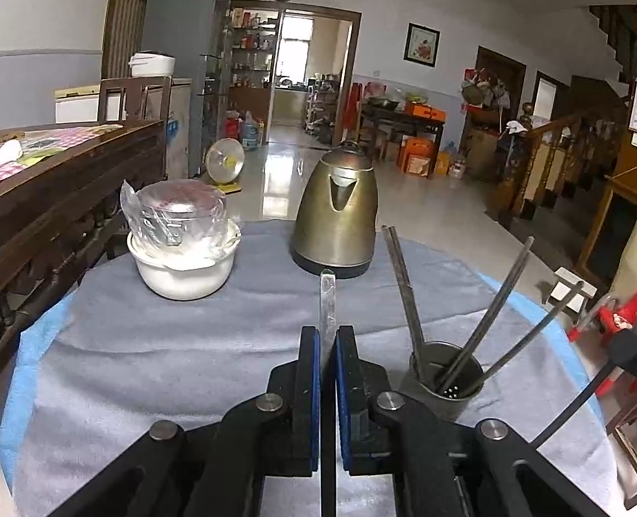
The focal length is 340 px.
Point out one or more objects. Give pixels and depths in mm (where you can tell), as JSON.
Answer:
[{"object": "grey metal holder cup", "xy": [445, 380], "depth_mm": 322}, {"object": "dark wooden table", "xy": [19, 213]}, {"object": "plastic-wrapped lid", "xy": [181, 245], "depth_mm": 434}, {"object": "brass electric kettle", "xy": [335, 213], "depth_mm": 559}, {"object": "cloth-covered round table", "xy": [156, 355], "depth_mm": 385}]

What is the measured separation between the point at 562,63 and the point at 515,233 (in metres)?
4.007

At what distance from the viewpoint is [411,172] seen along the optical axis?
4125 millimetres

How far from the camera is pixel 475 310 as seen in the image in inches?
22.49

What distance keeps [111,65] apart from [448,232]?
9.671 feet

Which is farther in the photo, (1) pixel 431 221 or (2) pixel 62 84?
(1) pixel 431 221

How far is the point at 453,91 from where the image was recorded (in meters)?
4.239

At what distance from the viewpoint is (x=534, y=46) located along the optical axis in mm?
3790

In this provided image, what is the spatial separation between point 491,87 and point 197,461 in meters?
5.594

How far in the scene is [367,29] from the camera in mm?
3769

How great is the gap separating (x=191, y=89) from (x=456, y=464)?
295.1 cm

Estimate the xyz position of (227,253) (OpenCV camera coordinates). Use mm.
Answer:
(-132, -7, 477)

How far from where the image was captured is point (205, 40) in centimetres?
223.1

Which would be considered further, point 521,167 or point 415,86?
point 415,86

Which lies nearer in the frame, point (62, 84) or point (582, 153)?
point (62, 84)

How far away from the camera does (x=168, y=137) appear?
1.949 m

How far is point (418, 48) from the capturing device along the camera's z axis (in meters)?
3.911

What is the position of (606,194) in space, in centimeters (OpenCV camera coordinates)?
(188.2, -39.8, 158.0)
